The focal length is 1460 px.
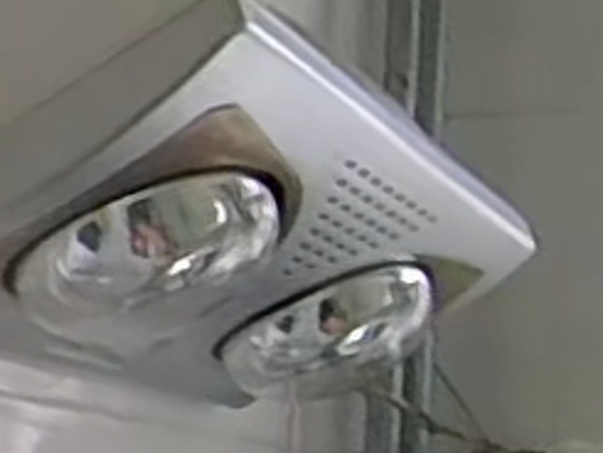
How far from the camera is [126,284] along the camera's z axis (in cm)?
67.0

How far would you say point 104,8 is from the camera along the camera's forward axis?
23.26 inches

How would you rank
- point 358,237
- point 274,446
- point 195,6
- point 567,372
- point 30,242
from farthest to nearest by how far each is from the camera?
point 567,372, point 274,446, point 358,237, point 30,242, point 195,6

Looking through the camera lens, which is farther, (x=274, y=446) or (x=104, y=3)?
(x=274, y=446)

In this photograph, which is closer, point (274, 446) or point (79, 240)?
point (79, 240)

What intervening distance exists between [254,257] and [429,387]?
20.48 inches

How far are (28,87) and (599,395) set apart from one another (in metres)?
0.803

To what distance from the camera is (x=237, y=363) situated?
33.19 inches

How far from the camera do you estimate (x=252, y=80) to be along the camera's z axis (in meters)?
0.587

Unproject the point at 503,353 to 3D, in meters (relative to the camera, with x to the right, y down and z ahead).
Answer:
(0.192, 0.121, 1.406)

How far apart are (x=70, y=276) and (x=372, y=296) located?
226 mm

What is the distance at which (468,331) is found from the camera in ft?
4.711

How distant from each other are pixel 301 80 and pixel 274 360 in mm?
293

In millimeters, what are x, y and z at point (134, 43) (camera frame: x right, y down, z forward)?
(-66, -73, 578)

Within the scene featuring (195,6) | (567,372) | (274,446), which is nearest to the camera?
(195,6)

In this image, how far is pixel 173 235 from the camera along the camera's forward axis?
690 millimetres

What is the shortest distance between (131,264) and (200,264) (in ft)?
0.124

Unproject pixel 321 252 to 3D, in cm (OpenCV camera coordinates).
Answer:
(1.0, 1.3, 73.9)

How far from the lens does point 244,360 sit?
84.5 cm

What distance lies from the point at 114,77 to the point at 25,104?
49mm

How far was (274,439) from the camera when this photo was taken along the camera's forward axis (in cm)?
98.2

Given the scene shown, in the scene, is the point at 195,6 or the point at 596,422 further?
the point at 596,422

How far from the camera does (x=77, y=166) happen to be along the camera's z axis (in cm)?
58.5
